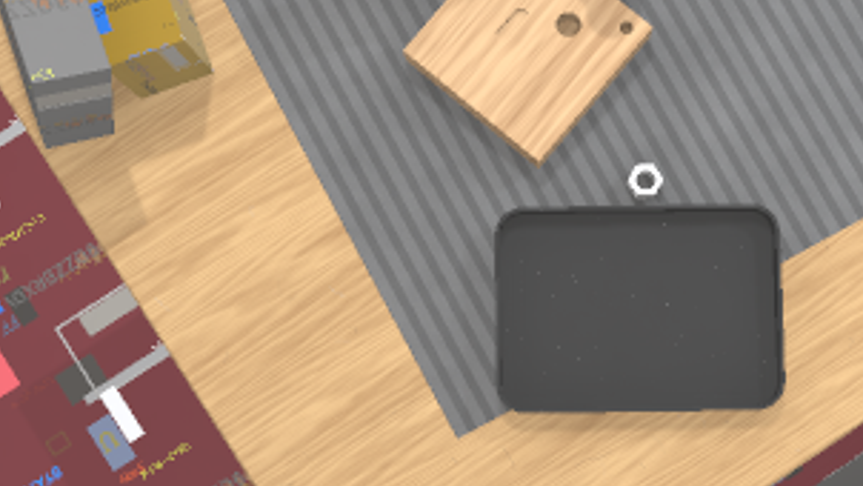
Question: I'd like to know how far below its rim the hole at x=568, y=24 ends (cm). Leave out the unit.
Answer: 1.4

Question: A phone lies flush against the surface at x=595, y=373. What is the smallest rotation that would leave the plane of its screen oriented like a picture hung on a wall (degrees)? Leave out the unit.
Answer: 90

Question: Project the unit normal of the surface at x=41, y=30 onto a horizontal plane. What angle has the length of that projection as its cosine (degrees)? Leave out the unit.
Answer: 69

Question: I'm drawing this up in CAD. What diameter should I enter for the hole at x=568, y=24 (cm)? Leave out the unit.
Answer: 1.6

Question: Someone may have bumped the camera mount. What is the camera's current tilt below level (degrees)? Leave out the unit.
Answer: 79

